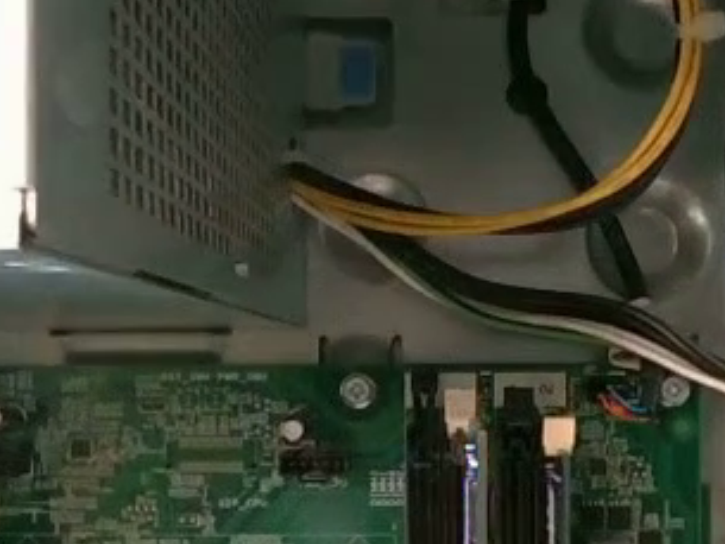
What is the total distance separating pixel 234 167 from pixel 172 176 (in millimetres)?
35

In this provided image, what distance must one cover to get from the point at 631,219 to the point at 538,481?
0.233 ft

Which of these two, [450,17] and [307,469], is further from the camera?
[450,17]

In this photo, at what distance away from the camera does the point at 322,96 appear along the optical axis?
0.771 ft

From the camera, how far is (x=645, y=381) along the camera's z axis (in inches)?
8.18

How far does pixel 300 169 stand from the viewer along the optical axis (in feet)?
0.683

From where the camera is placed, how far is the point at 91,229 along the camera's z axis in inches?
3.65

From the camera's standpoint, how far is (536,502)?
193 mm

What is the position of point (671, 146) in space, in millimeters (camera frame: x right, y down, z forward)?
(59, -24, 180)

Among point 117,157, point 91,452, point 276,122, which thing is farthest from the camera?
point 91,452

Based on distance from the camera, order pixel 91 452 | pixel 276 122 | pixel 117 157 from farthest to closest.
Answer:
pixel 91 452, pixel 276 122, pixel 117 157

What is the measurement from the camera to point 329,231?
23.1cm

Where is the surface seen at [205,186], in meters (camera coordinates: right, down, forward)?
(-0.022, -0.012, 0.139)

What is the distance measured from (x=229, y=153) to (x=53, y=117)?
0.233ft

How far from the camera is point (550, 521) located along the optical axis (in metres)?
0.191

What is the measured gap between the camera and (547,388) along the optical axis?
0.211 meters

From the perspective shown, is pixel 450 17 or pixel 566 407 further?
pixel 450 17

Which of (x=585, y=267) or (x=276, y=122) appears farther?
(x=585, y=267)

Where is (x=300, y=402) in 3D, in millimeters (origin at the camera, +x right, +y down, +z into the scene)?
(-14, 30, 218)

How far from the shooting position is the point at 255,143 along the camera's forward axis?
175mm

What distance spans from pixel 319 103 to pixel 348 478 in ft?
0.297
